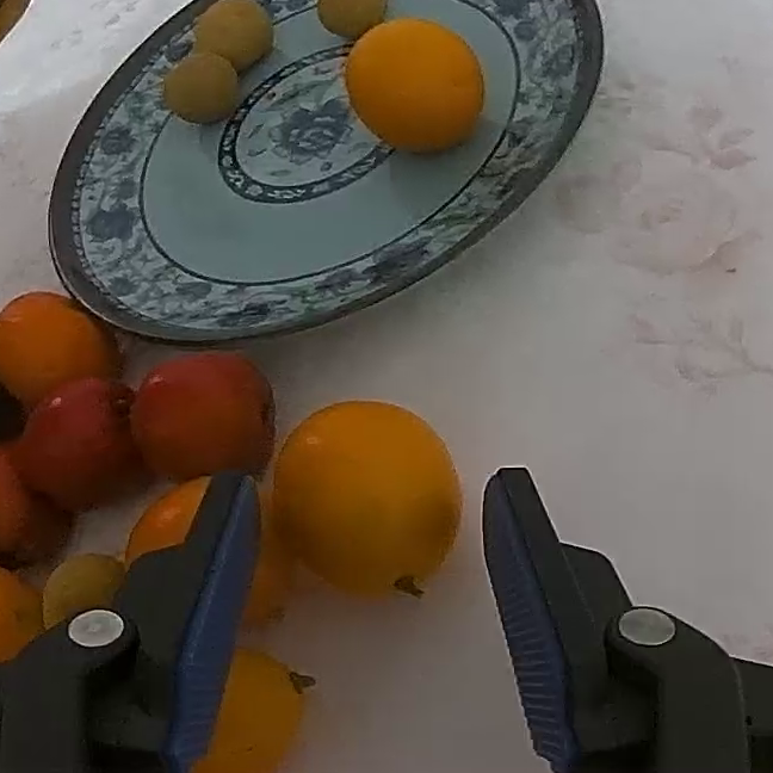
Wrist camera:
The estimated width of the large orange at x=366, y=496 is 1.3 inches.
Between the blue patterned plate at x=539, y=97 and the large orange at x=366, y=496, the one that comes first in depth is the large orange.
